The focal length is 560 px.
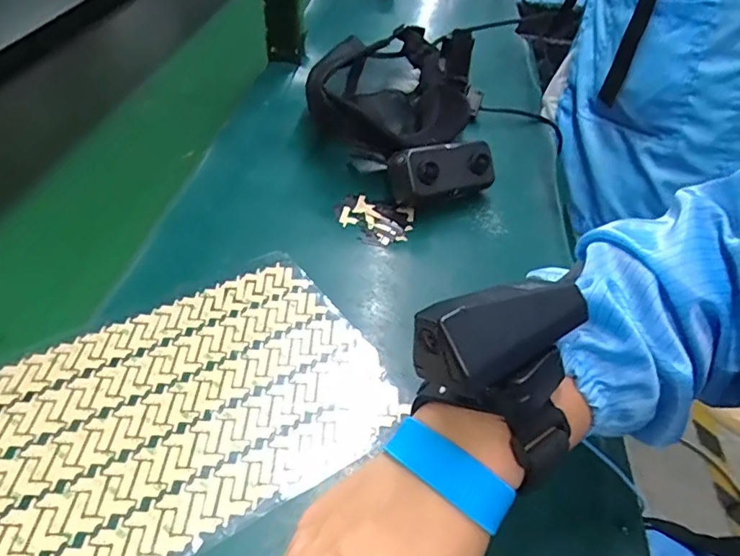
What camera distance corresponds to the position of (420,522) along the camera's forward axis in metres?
0.21

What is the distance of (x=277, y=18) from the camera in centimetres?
69.1

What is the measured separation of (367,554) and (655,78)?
678 mm

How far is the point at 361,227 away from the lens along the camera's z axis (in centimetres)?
49.4

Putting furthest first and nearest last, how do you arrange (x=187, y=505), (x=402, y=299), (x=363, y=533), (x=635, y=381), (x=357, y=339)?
(x=402, y=299) > (x=357, y=339) > (x=187, y=505) > (x=635, y=381) > (x=363, y=533)

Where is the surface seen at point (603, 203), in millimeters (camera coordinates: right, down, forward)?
(336, -107, 809)

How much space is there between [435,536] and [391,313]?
0.22 m

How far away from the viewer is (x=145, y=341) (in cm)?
37.9

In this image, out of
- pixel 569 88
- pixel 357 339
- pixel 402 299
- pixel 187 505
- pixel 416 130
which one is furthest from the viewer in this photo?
pixel 569 88

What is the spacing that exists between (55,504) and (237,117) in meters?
0.46

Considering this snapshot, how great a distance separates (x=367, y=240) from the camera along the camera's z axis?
48.1 centimetres

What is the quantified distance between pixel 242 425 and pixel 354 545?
0.483ft

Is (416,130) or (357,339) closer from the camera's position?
(357,339)

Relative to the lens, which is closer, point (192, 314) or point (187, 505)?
point (187, 505)

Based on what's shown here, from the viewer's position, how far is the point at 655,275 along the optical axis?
250 millimetres

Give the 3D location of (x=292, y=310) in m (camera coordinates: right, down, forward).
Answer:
(-0.057, 0.024, 0.412)

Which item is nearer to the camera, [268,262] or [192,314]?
[192,314]

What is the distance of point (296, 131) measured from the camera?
0.60m

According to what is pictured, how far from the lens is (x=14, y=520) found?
0.937ft

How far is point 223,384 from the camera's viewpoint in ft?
1.18

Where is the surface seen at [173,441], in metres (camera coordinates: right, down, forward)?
(-0.115, 0.095, 0.329)

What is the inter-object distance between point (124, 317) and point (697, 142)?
0.68 metres

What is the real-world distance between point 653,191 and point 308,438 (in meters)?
0.62
